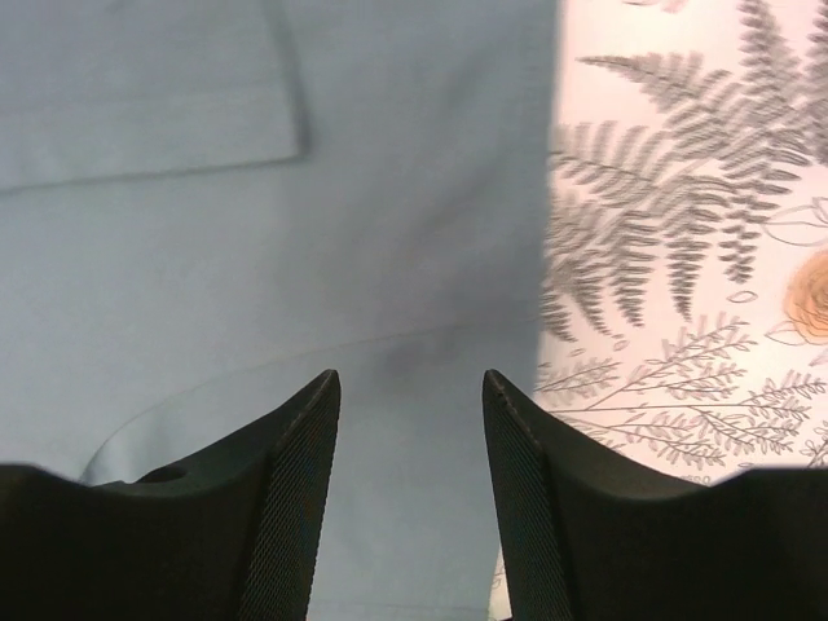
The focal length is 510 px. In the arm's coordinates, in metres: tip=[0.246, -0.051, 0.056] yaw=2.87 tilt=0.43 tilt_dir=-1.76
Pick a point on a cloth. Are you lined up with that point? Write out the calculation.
Cloth: at (686, 355)
Where the gripper would land: (415, 314)
Offset right in the image ≈ 0.106 m
Offset up in the image ≈ -0.017 m
Image right, in the arm's axes = (cos(yaw), sin(yaw)) = (cos(2.87), sin(2.87)) = (-0.963, 0.268)
Image up, in the arm's axes = (-sin(yaw), cos(yaw)) = (-0.268, -0.963)
Move = offset right × image right + offset up × image up = 0.106 × (-0.963, 0.268) + (-0.017) × (-0.268, -0.963) = (-0.098, 0.045) m
Target = tip + move = (0.246, -0.051) + (-0.098, 0.045) = (0.148, -0.006) m
Distance to move = √((-0.098)² + 0.045²) = 0.108 m
Lined up (within 0.02 m)? 0.108 ≥ 0.02, so no
